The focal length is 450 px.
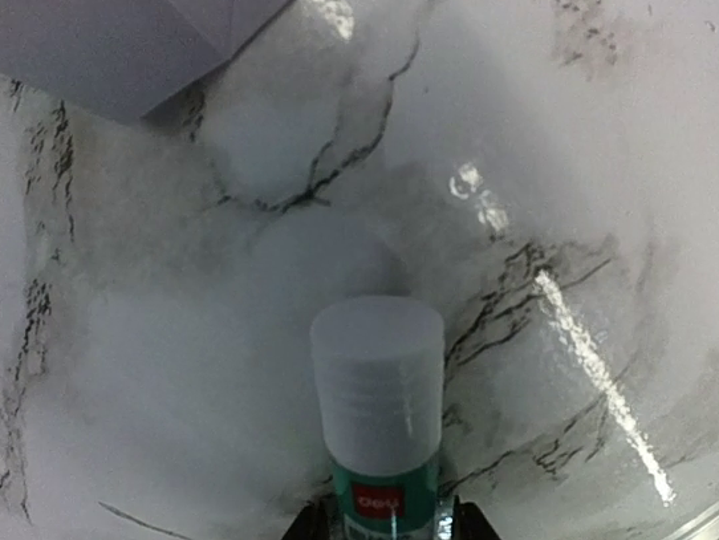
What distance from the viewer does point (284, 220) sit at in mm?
69

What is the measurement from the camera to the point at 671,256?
0.07m

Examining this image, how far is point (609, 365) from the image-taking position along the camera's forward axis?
3.09 inches

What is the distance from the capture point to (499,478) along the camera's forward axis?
90 millimetres

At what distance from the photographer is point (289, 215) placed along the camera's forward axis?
0.07 meters

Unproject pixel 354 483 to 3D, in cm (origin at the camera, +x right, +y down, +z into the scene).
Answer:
(-0.1, 3.4, 6.6)

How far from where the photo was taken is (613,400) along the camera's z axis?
0.269ft

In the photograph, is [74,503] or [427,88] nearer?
[427,88]

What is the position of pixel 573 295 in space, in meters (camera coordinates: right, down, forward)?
(0.038, 0.004, 0.073)

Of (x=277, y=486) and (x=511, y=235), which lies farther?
(x=277, y=486)

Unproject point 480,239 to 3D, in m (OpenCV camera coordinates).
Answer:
(0.019, -0.005, 0.070)

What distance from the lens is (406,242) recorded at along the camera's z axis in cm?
7.0

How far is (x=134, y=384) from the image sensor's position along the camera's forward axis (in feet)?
0.27

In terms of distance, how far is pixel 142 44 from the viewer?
58 mm

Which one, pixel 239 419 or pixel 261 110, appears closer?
pixel 261 110

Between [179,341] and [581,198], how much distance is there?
0.245ft

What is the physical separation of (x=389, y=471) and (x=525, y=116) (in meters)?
0.06

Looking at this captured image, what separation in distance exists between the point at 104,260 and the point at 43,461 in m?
0.07

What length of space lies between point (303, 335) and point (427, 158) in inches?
1.42

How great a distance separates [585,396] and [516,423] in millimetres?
16

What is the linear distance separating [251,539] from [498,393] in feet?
0.25
